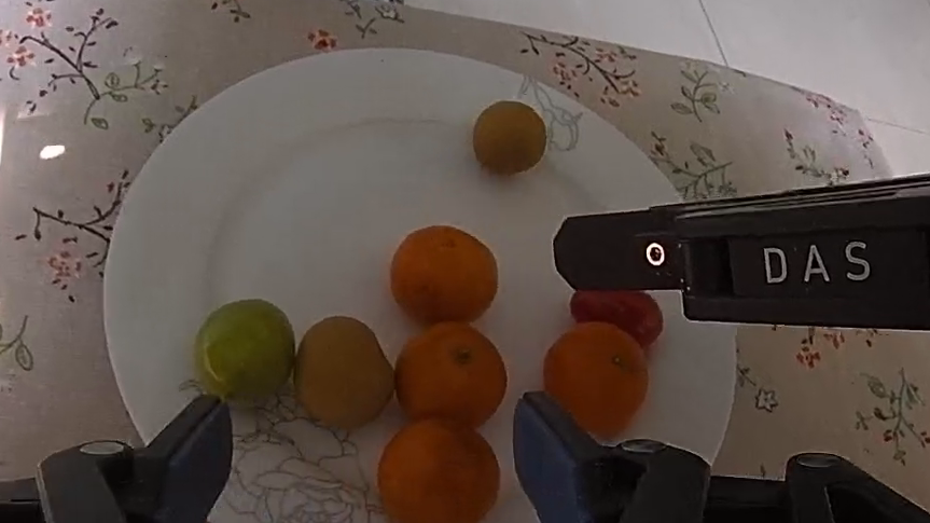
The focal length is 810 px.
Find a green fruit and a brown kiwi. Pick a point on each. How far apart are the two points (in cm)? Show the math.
Green fruit: at (244, 349), depth ≈ 20.7 cm
Brown kiwi: at (341, 371), depth ≈ 21.4 cm
Gap in the image plane ≈ 2.6 cm
Depth gap = 21.4 - 20.7 = 0.7 cm
Straight-line distance = √(gap in the image plane² + depth gap²) = √(2.6² + 0.7²) = 2.7 cm
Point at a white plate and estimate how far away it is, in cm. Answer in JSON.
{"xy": [290, 164], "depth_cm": 27.7}
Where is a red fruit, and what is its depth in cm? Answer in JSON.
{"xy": [619, 315], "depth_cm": 24.4}
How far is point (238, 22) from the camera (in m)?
0.32
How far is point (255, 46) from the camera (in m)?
0.31
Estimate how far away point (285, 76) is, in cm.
29.1
